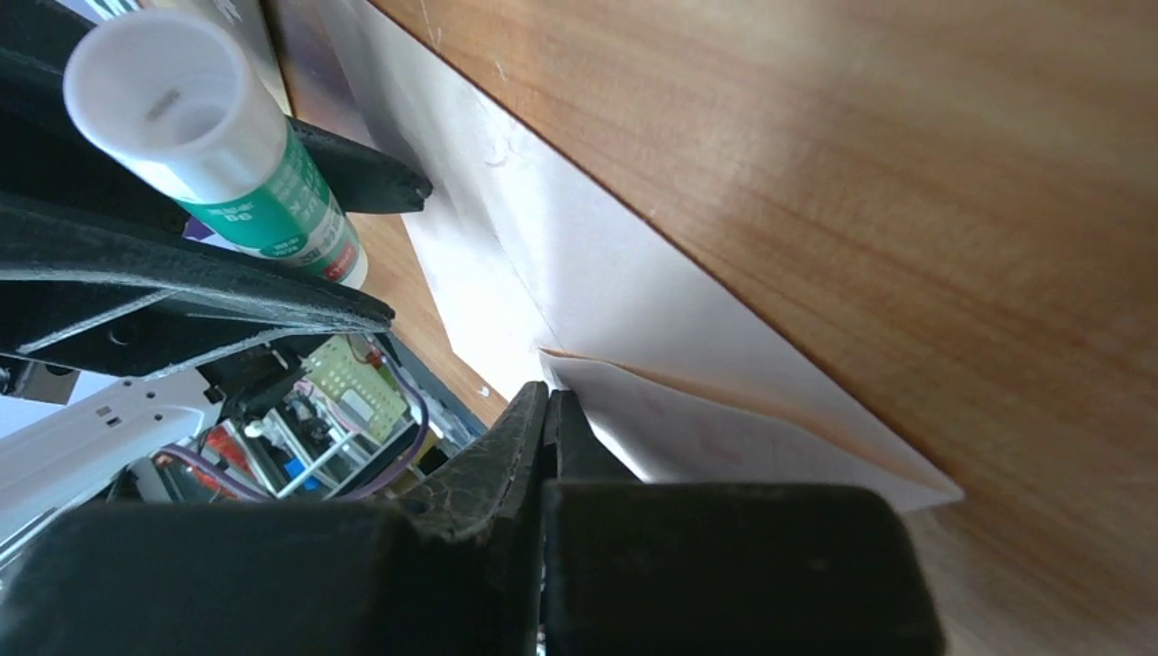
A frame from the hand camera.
Tell me the distance between the camera and the glue stick at <171, 105>.
[A] 4.5cm [B] 10.9cm [C] 7.0cm
Answer:
C
What is the maximum extent of the glue stick at <171, 105>?
[A] 8.8cm [B] 3.1cm [C] 1.9cm [D] 5.3cm
Answer:
D
